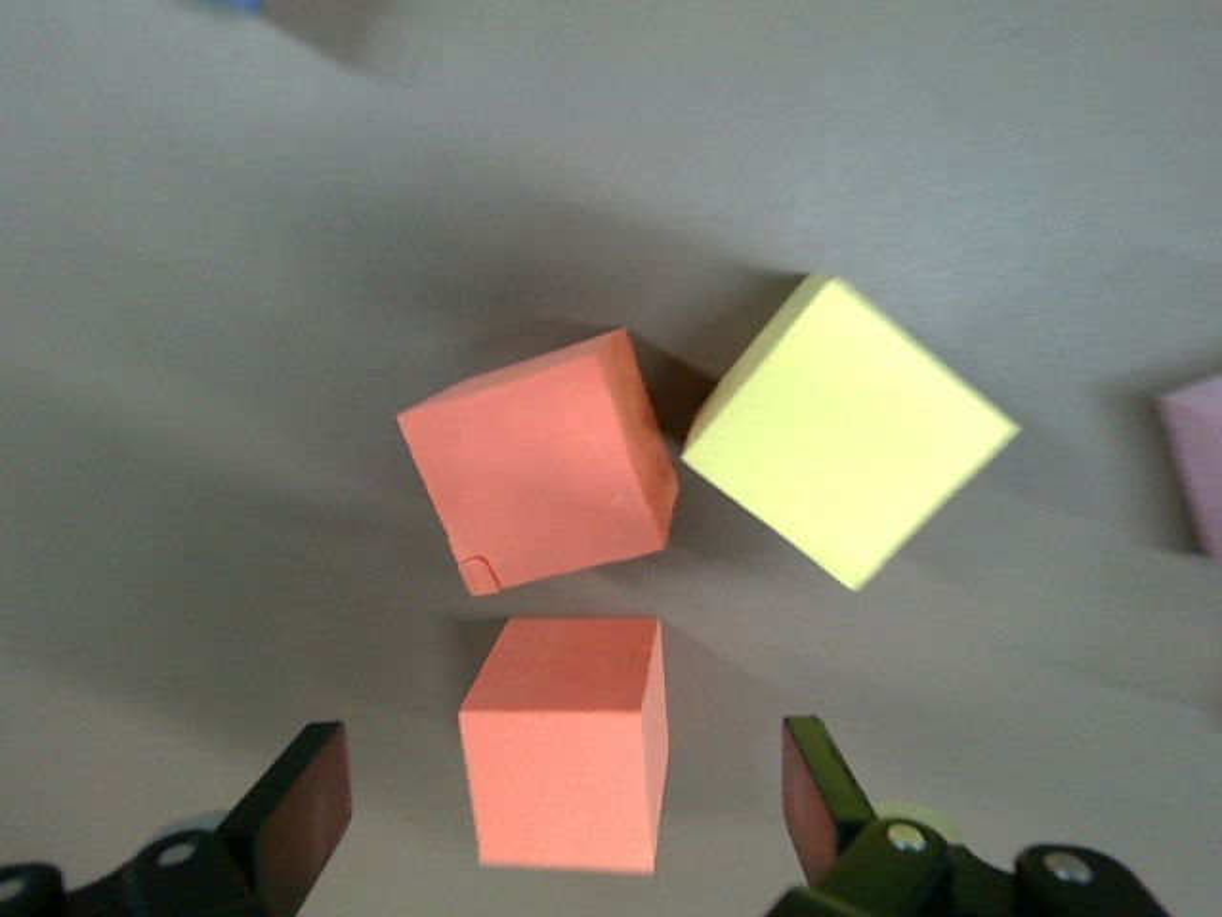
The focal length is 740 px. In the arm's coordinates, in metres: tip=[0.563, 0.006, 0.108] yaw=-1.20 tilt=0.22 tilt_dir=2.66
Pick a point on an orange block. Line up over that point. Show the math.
Orange block: pixel (562, 717)
Going straight down, the gripper lands at: (632, 547)
Error right in the image ≈ -0.014 m
Error up in the image ≈ -0.031 m
Image right, in the arm's axes = (cos(yaw), sin(yaw)) = (cos(-1.20), sin(-1.20)) = (0.362, -0.932)
Image up, in the arm's axes = (-sin(yaw), cos(yaw)) = (0.932, 0.362)
Move = error right × image right + error up × image up = -0.014 × (0.362, -0.932) + (-0.031) × (0.932, 0.362) = (-0.034, 0.002) m
New position = tip + move = (0.563, 0.006) + (-0.034, 0.002) = (0.529, 0.008) m
Length of the move = √((-0.034)² + 0.002²) = 0.034 m
Lined up already (within 0.02 m)? 0.034 ≥ 0.02, so no
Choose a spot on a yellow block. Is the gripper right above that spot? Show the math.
Yellow block: pixel (837, 430)
Going straight down, the gripper lands at: (632, 547)
Error right in the image ≈ 0.061 m
Error up in the image ≈ 0.059 m
Image right, in the arm's axes = (cos(yaw), sin(yaw)) = (cos(-1.20), sin(-1.20)) = (0.362, -0.932)
Image up, in the arm's axes = (-sin(yaw), cos(yaw)) = (0.932, 0.362)
Move = error right × image right + error up × image up = 0.061 × (0.362, -0.932) + 0.059 × (0.932, 0.362) = (0.077, -0.035) m
New position = tip + move = (0.563, 0.006) + (0.077, -0.035) = (0.640, -0.029) m
Length of the move = √(0.077² + (-0.035)²) = 0.085 m
Lined up (within 0.02 m)? 0.085 ≥ 0.02, so no
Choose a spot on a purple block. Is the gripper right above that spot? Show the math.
Purple block: pixel (1190, 409)
Going straight down, the gripper lands at: (632, 547)
Error right in the image ≈ 0.165 m
Error up in the image ≈ 0.058 m
Image right, in the arm's axes = (cos(yaw), sin(yaw)) = (cos(-1.20), sin(-1.20)) = (0.362, -0.932)
Image up, in the arm's axes = (-sin(yaw), cos(yaw)) = (0.932, 0.362)
Move = error right × image right + error up × image up = 0.165 × (0.362, -0.932) + 0.058 × (0.932, 0.362) = (0.114, -0.133) m
New position = tip + move = (0.563, 0.006) + (0.114, -0.133) = (0.677, -0.127) m
Length of the move = √(0.114² + (-0.133)²) = 0.175 m
Lined up (within 0.02 m)? 0.175 ≥ 0.02, so no
